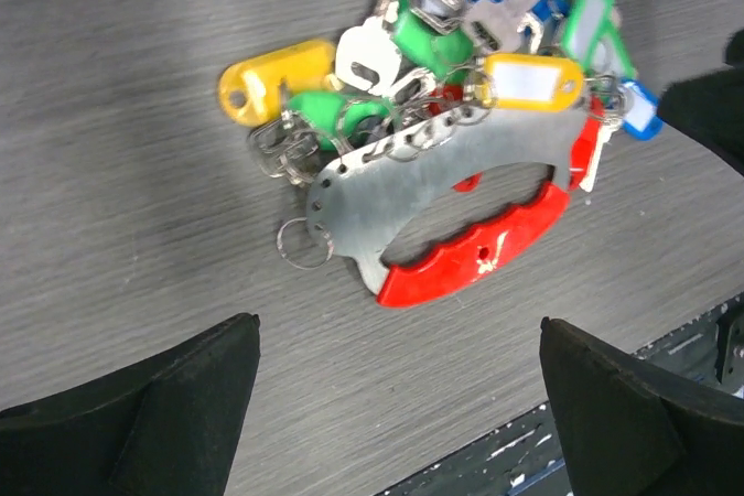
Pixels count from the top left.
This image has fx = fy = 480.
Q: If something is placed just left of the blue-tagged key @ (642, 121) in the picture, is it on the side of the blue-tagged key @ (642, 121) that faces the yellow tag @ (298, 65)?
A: yes
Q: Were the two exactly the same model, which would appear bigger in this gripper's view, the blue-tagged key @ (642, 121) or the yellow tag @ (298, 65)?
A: the yellow tag
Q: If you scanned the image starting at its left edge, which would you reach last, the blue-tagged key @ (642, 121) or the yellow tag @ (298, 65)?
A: the blue-tagged key
